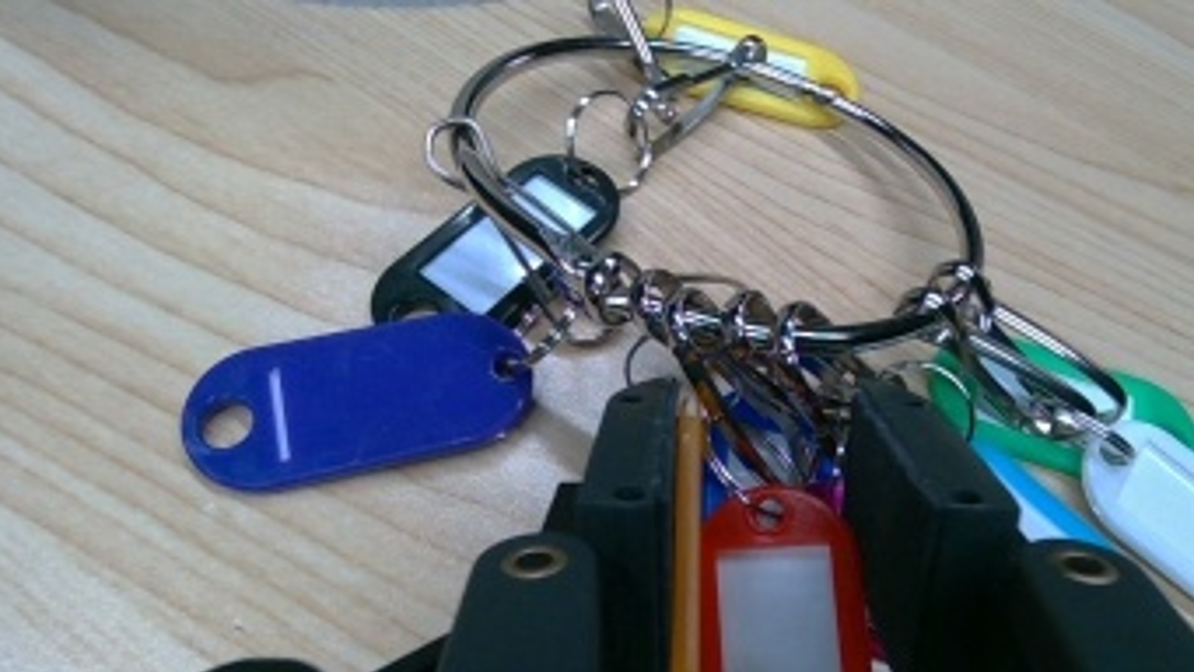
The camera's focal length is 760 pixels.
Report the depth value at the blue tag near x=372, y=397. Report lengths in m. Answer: Estimated at 0.109 m.
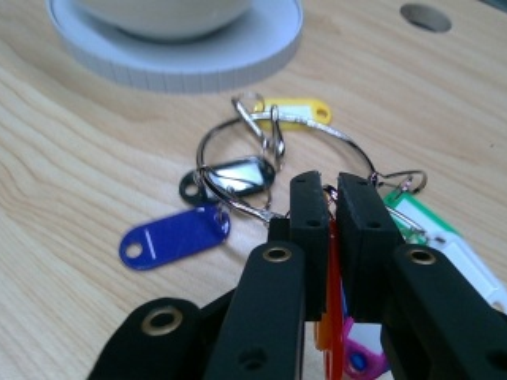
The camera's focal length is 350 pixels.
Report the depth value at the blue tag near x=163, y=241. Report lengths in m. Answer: Estimated at 0.149 m.
